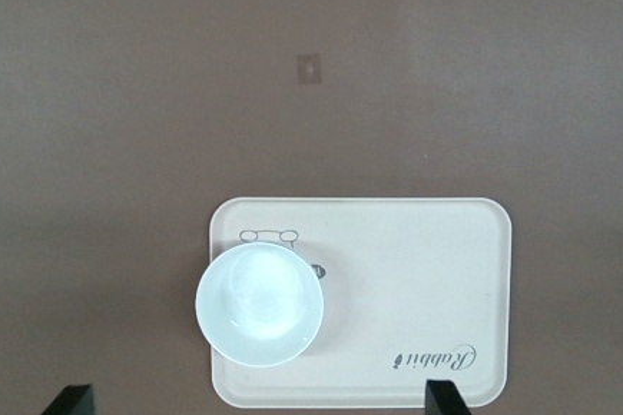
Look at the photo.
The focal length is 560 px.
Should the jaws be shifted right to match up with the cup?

no

